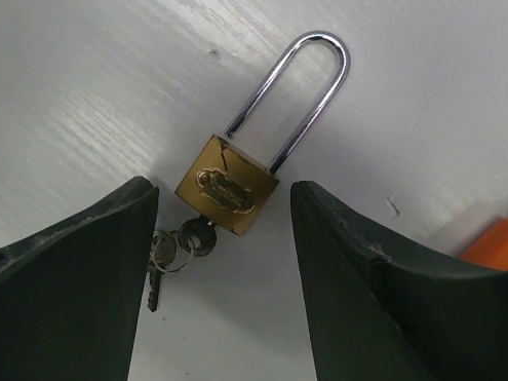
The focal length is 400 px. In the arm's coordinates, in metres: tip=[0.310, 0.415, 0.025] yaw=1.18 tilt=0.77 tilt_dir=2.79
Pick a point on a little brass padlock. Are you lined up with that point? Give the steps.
Little brass padlock: pixel (226, 185)
Where the gripper would land if lowered vertically: (222, 186)
Gap right in the image ≈ 0.001 m
Gap up in the image ≈ 0.002 m
Image right, in the arm's axes = (cos(yaw), sin(yaw)) = (cos(1.18), sin(1.18)) = (0.381, 0.925)
Image up, in the arm's axes = (-sin(yaw), cos(yaw)) = (-0.925, 0.381)
Move = gap right × image right + gap up × image up = 0.001 × (0.381, 0.925) + 0.002 × (-0.925, 0.381) = (-0.001, 0.002) m
Target = tip + move = (0.310, 0.415) + (-0.001, 0.002) = (0.309, 0.417) m
Distance to move = √((-0.001)² + 0.002²) = 0.002 m
Lined up (within 0.02 m)? 0.002 < 0.02, so yes
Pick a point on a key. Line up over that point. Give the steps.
Key: pixel (164, 244)
Where the gripper would land if lowered vertically: (222, 186)
Gap right in the image ≈ -0.023 m
Gap up in the image ≈ -0.025 m
Image right, in the arm's axes = (cos(yaw), sin(yaw)) = (cos(1.18), sin(1.18)) = (0.381, 0.925)
Image up, in the arm's axes = (-sin(yaw), cos(yaw)) = (-0.925, 0.381)
Move = gap right × image right + gap up × image up = -0.023 × (0.381, 0.925) + (-0.025) × (-0.925, 0.381) = (0.014, -0.031) m
Target = tip + move = (0.310, 0.415) + (0.014, -0.031) = (0.324, 0.384) m
Distance to move = √(0.014² + (-0.031)²) = 0.034 m
Lined up before moving (within 0.02 m)? 0.034 ≥ 0.02, so no
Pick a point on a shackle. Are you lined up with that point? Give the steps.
Shackle: pixel (328, 39)
Where the gripper would land if lowered vertically: (222, 186)
Gap right in the image ≈ 0.038 m
Gap up in the image ≈ 0.054 m
Image right, in the arm's axes = (cos(yaw), sin(yaw)) = (cos(1.18), sin(1.18)) = (0.381, 0.925)
Image up, in the arm's axes = (-sin(yaw), cos(yaw)) = (-0.925, 0.381)
Move = gap right × image right + gap up × image up = 0.038 × (0.381, 0.925) + 0.054 × (-0.925, 0.381) = (-0.035, 0.056) m
Target = tip + move = (0.310, 0.415) + (-0.035, 0.056) = (0.275, 0.471) m
Distance to move = √((-0.035)² + 0.056²) = 0.066 m
Lined up (within 0.02 m)? 0.066 ≥ 0.02, so no
